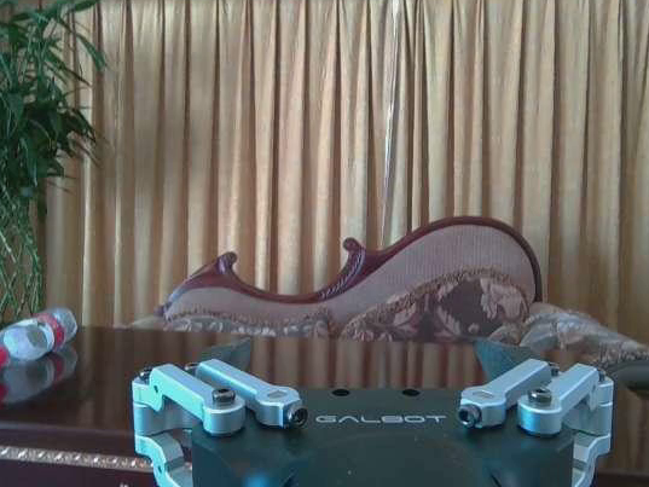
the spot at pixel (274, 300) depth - 213.0 centimeters
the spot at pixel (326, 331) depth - 189.7 centimeters
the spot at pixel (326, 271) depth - 266.6 centimeters
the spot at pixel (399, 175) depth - 258.3 centimeters
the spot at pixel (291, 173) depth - 266.4 centimeters
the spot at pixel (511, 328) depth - 155.6 centimeters
